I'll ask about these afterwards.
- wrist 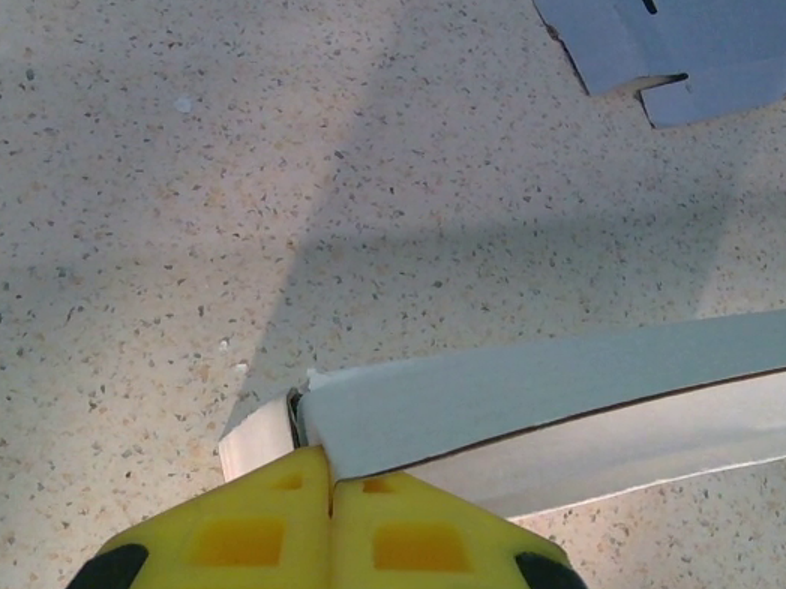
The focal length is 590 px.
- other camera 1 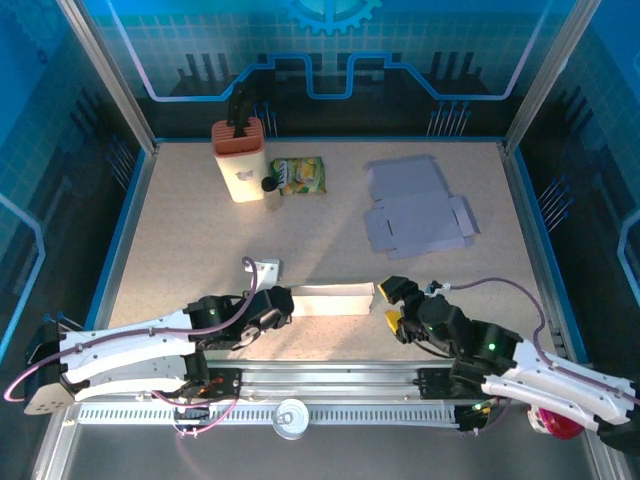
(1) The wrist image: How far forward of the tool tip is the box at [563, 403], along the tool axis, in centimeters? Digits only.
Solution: 1.4
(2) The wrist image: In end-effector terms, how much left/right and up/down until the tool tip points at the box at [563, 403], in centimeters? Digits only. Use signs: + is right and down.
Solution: (4.1, -0.6)
